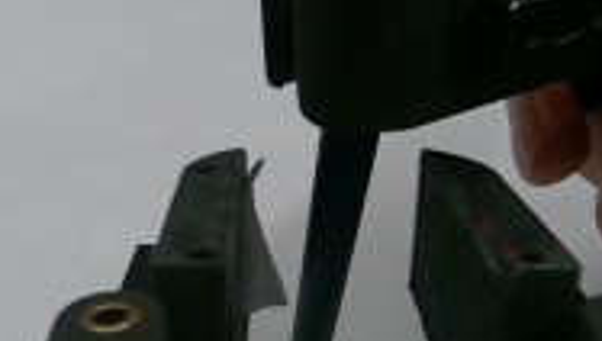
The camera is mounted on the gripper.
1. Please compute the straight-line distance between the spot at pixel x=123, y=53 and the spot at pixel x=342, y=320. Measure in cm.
~17cm
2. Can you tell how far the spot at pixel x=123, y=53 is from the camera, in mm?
~317mm
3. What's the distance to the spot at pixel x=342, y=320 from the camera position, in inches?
~8in
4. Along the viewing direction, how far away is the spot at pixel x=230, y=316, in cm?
~8cm
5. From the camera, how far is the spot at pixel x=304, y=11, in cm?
~8cm
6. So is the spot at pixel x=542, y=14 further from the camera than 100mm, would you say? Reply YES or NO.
NO
